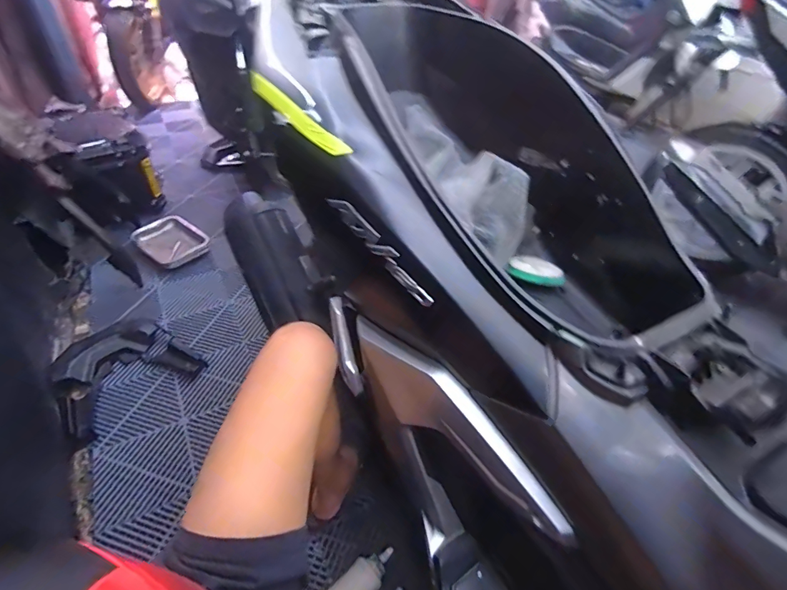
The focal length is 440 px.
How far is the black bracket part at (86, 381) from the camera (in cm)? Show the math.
Edges: (67, 440), (200, 355)
Actual size ≈ 43.9 cm
Size in the image = √((200 - 67)² + (440 - 355)²) = 158 px
Distance = focal length · actual size / size in the image = 440 · 43.9 / 158 = 122.3 cm
